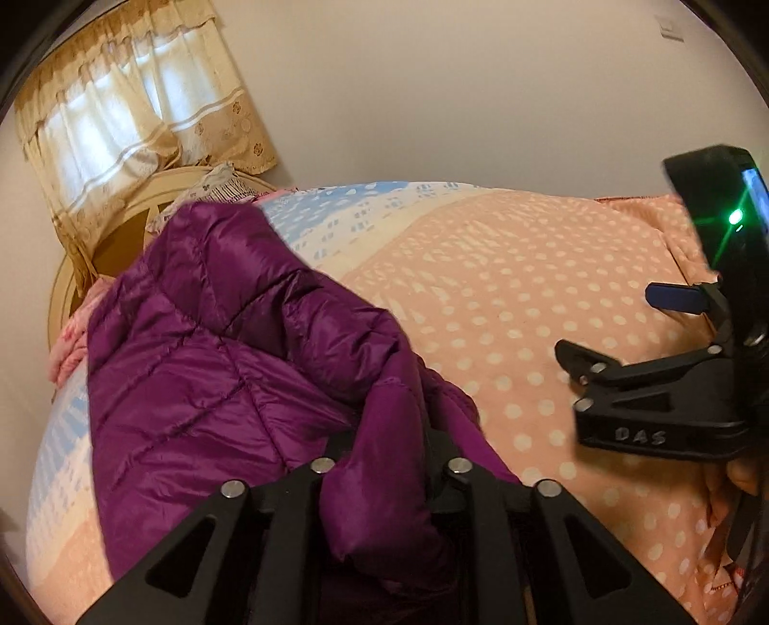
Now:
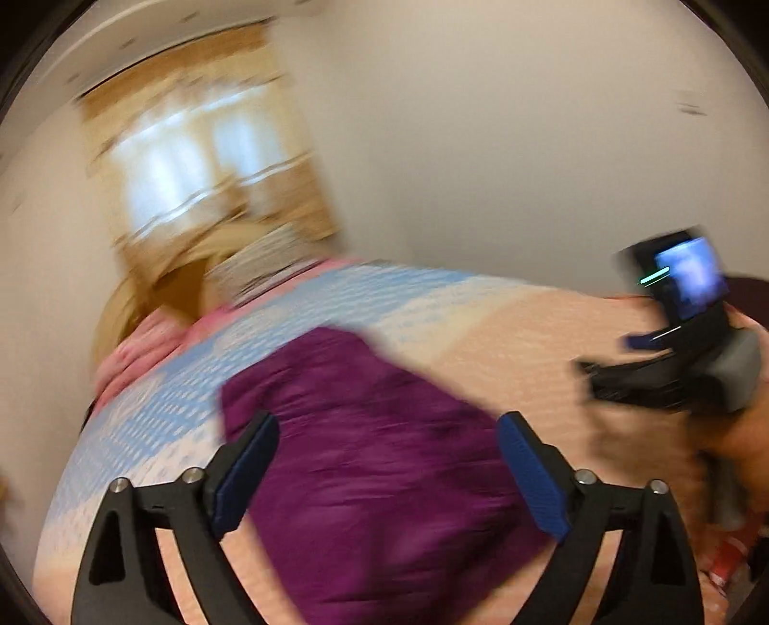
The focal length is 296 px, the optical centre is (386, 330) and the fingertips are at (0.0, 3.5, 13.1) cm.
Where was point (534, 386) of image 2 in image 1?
[481, 290]
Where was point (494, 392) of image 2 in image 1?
[425, 303]
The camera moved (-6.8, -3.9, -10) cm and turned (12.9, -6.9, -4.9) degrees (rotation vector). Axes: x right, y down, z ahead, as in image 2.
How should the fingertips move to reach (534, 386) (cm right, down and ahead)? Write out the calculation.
Match in image 1: (481, 290)
Lens distortion: too large to triangulate
Depth by eye ≈ 32.0 cm
Right of the camera ≈ 17.9 cm
Down from the camera ≈ 6.7 cm
Offset = (right, down, depth) − fingertips = (17.9, 6.7, 32.0) − (0.0, 3.5, 13.1) = (17.9, 3.2, 18.9) cm
Between the fingers? no
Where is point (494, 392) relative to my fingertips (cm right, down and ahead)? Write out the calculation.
Match in image 1: (425, 303)
Lens distortion: too large to triangulate
Depth by eye ≈ 34.2 cm
Right of the camera ≈ 13.4 cm
Down from the camera ≈ 7.6 cm
Offset = (right, down, depth) − fingertips = (13.4, 7.6, 34.2) − (0.0, 3.5, 13.1) = (13.4, 4.1, 21.1) cm
Between the fingers? no
